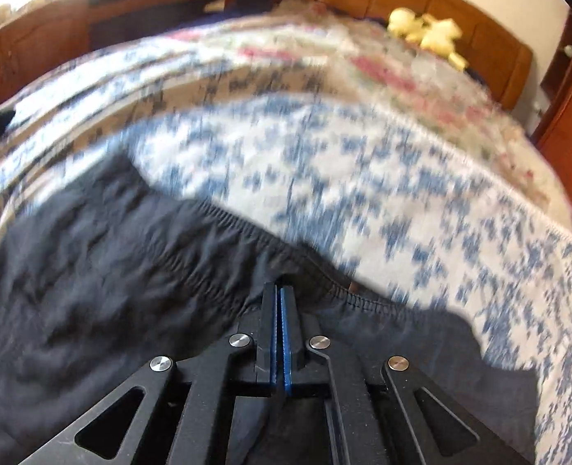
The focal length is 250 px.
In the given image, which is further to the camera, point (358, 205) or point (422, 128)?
point (422, 128)

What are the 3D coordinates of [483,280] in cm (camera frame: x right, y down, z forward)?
(21.3, 5.3, 20.7)

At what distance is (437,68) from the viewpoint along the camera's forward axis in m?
0.793

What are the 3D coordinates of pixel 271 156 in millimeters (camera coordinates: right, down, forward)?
(-14, -76, 248)

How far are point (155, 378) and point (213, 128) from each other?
261 mm

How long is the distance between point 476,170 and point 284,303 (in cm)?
42.2

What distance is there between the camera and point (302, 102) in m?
0.326

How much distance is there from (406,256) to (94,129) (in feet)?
1.172

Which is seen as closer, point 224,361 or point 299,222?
point 224,361

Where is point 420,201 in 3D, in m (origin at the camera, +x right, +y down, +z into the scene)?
(0.152, -0.033, 0.255)

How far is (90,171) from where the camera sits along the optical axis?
17.7cm

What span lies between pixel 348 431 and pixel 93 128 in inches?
13.12

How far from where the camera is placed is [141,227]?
6.17 inches

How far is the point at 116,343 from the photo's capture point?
11.3 centimetres

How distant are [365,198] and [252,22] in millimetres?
840

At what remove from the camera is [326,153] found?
26.8cm

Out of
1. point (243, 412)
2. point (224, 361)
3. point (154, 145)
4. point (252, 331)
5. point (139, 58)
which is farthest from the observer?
point (139, 58)

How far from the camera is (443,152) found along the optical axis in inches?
13.31

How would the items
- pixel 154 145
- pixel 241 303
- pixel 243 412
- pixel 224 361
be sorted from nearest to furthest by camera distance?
1. pixel 224 361
2. pixel 243 412
3. pixel 241 303
4. pixel 154 145

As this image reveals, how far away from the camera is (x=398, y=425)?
0.147ft

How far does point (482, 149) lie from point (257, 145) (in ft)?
1.635

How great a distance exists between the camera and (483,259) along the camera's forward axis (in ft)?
0.735

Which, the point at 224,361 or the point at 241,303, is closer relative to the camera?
the point at 224,361
